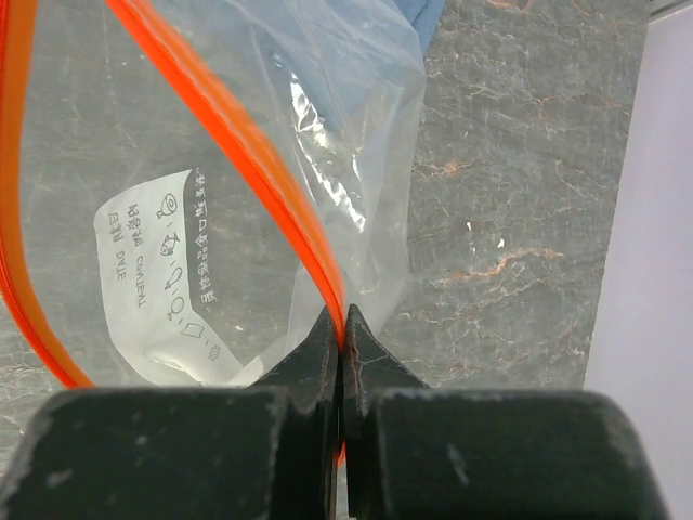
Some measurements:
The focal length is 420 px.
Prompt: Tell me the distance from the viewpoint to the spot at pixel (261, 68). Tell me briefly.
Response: About 30.4 centimetres.

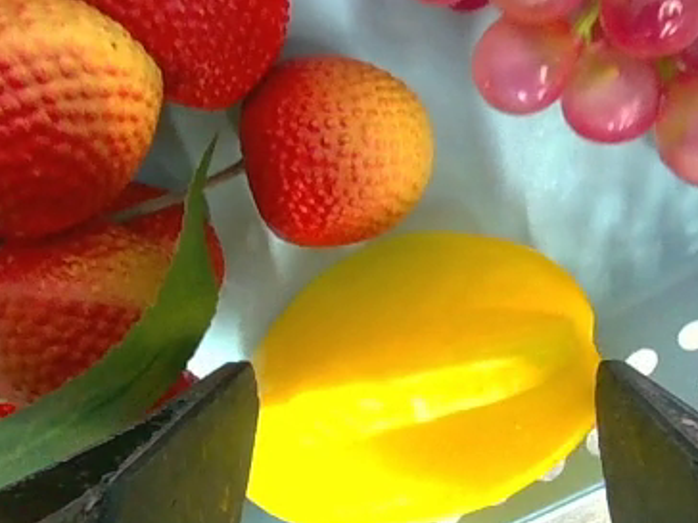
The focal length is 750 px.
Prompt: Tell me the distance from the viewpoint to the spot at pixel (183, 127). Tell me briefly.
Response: About 17.2 centimetres.

